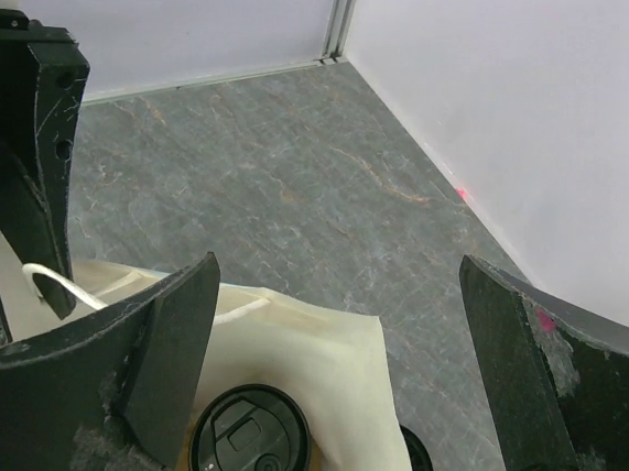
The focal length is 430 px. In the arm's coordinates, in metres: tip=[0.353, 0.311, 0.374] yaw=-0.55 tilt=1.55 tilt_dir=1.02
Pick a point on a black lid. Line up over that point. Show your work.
Black lid: pixel (252, 429)
Spot straight below the gripper: (266, 420)
Gap right in the picture ≈ -0.009 m
Gap up in the picture ≈ -0.007 m
Picture right, in the arm's axes = (cos(yaw), sin(yaw)) = (cos(-0.55), sin(-0.55)) = (0.853, -0.523)
Picture up, in the arm's axes = (-sin(yaw), cos(yaw)) = (0.523, 0.853)
Move = gap right * picture right + gap up * picture up = -0.009 * (0.853, -0.523) + (-0.007) * (0.523, 0.853) = (-0.011, -0.001) m
Target = tip + move = (0.353, 0.311) + (-0.011, -0.001) = (0.342, 0.310) m
Length of the move = sqrt((-0.011)^2 + (-0.001)^2) = 0.011 m
Lined up already (within 0.02 m)? 0.011 < 0.02, so yes
